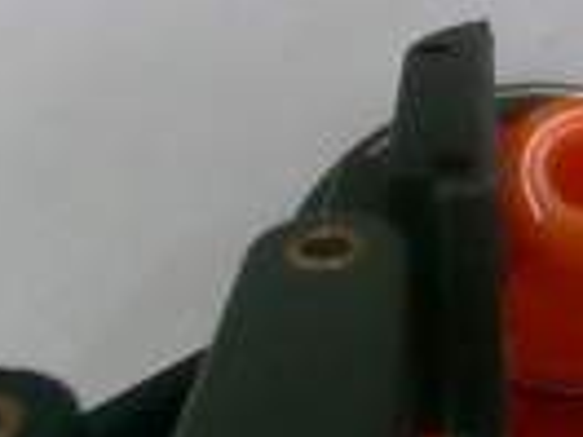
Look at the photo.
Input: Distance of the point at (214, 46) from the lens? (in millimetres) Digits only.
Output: 155
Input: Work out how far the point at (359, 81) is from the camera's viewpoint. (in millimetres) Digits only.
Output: 148
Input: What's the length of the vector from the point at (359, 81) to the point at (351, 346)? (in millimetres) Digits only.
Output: 90
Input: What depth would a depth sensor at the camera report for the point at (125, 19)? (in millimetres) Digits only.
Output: 160
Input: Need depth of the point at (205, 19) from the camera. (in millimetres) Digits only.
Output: 158
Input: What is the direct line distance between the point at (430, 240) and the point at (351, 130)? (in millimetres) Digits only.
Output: 70
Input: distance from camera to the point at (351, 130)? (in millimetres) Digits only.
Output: 144
